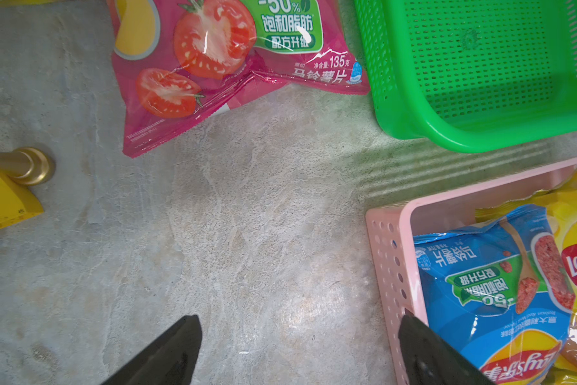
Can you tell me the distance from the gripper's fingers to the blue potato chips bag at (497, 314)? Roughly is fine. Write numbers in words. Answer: twenty centimetres
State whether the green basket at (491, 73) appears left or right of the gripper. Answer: right
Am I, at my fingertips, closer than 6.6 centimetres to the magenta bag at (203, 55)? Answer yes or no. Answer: no
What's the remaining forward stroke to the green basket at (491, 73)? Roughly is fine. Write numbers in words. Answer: twenty-seven centimetres
